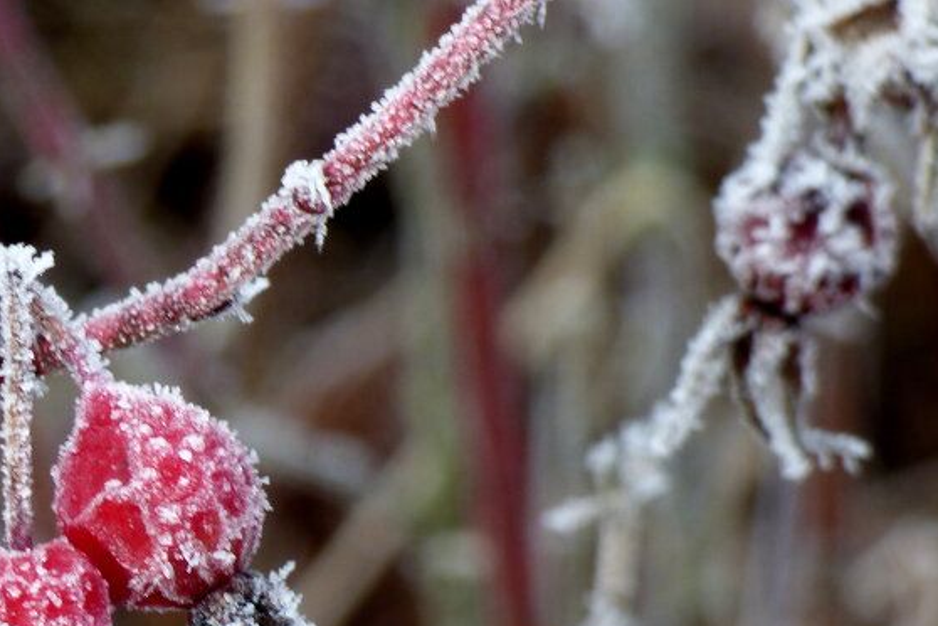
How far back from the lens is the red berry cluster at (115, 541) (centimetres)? 17.1 cm
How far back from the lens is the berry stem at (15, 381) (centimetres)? 16.9 cm
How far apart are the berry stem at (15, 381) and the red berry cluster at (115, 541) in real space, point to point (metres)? 0.011 m
